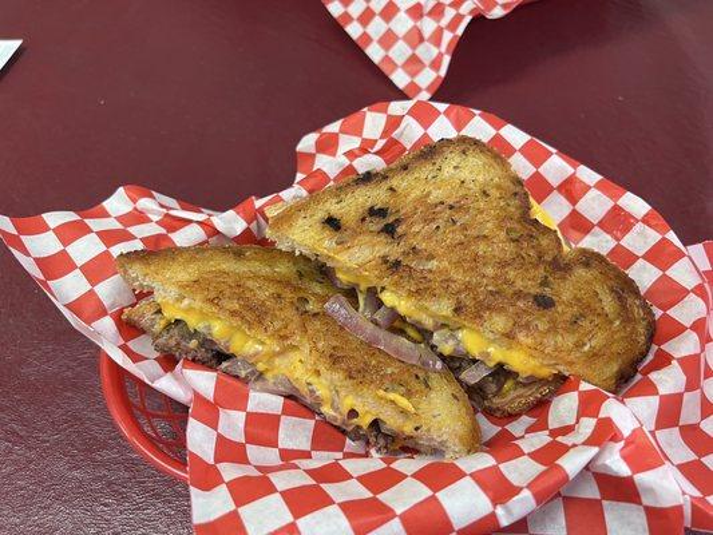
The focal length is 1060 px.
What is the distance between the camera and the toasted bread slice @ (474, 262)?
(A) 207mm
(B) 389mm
(B) 389mm
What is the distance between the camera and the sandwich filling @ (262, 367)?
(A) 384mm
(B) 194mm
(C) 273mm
(A) 384mm
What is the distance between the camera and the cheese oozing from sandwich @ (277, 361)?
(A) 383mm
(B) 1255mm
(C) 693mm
(A) 383mm
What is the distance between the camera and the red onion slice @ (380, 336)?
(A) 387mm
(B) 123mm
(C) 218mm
(A) 387mm
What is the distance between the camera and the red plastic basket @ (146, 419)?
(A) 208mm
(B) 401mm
(B) 401mm
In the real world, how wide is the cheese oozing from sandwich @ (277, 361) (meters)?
0.012m.
